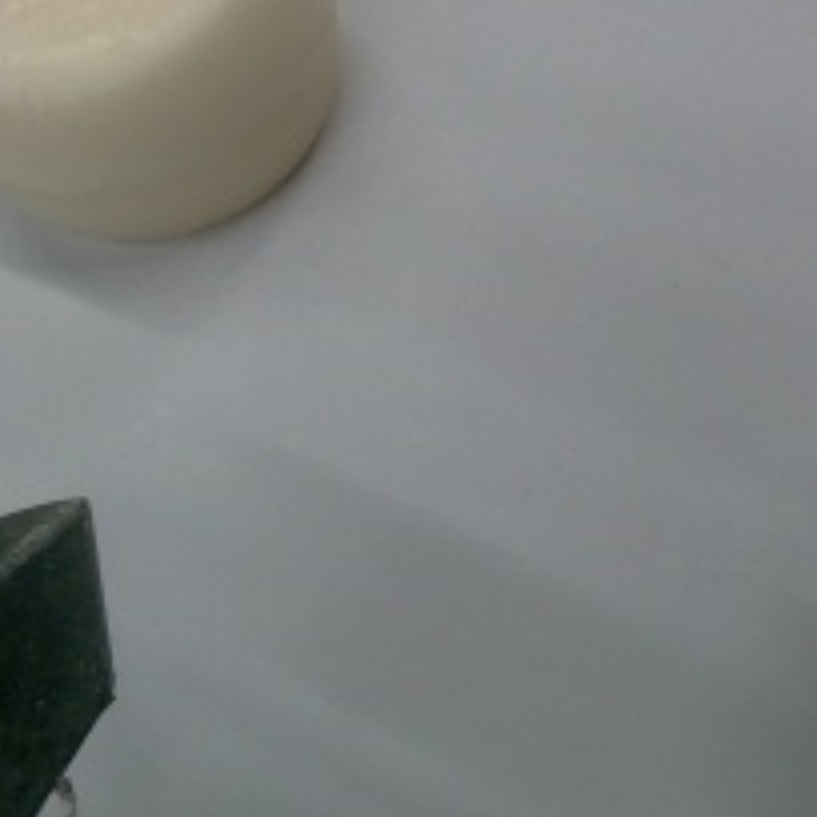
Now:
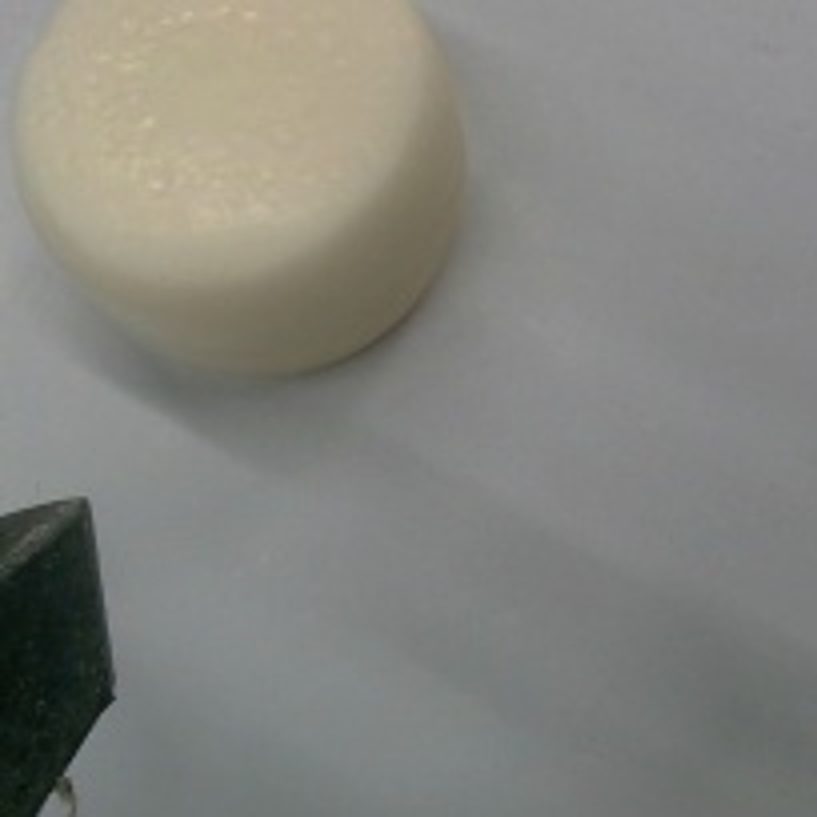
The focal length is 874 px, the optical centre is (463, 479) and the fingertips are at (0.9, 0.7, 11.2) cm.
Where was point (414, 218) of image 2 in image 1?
[278, 32]
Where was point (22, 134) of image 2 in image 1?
out of view
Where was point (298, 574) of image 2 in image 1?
[198, 424]
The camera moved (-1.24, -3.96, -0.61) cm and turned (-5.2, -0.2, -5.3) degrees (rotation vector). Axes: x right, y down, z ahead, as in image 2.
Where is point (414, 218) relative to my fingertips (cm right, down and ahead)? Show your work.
In image 1: (278, 32)
Lens distortion: small
Corrected for the turn = (278, 32) rotated by (5.2, 0.2, 5.3) degrees = (319, -89)
Disparity in y = -89 - 218 = -307 px
Pixels from centre = -89 - 479 = -568 px
Depth = (focal length × move down - pixels from centre × move ahead) / disparity = (874 × (-3.96) - (-568) × (-0.61)) / (-307) = (-3461.04 - 346.48) / (-307) = -3807.52 / (-307) = 12.4 cm
Right of the camera = (x - centre x) × depth / focal length = (414 - 463) × 12.4 / 874 = -0.7 cm
Down from the camera = (y - centre y) × depth / focal length = (218 - 479) × 12.4 / 874 = -3.7 cm
From the fingertips = (right, down, depth) - fingertips = (-0.7, -3.7, 12.4) - (0.9, 0.7, 11.2) = (-1.6, -4.4, 1.2) cm
Between the fingers? no
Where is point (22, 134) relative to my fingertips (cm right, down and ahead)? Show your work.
In image 1: out of view, so can't triangulate
Estimated depth ≈ 12.2 cm
Right of the camera = (x - centre x) × depth / focal length = (22 - 463) × 12.2 / 874 = -6.2 cm
Down from the camera = (y - centre y) × depth / focal length = (134 - 479) × 12.2 / 874 = -4.8 cm
From the fingertips = (right, down, depth) - fingertips = (-6.2, -4.8, 12.2) - (0.9, 0.7, 11.2) = (-7.1, -5.5, 1.0) cm
Between the fingers? no
